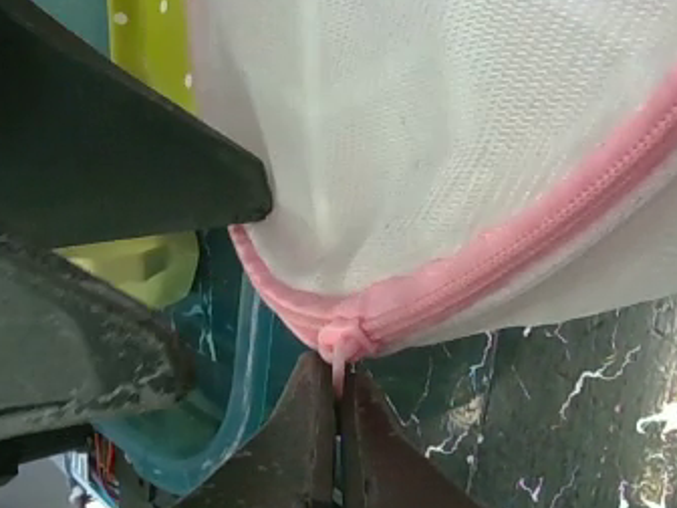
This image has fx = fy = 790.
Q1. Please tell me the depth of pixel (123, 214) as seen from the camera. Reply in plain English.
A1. In camera coordinates, pixel (123, 214) has a depth of 17.5 cm.

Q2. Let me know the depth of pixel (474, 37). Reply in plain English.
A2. In this image, the depth of pixel (474, 37) is roughly 11.2 cm.

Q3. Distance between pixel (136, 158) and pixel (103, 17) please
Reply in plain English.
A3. A straight line from pixel (136, 158) to pixel (103, 17) would be 32.0 cm long.

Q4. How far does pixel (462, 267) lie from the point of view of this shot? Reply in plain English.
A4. The estimated depth of pixel (462, 267) from the camera is 11.3 cm.

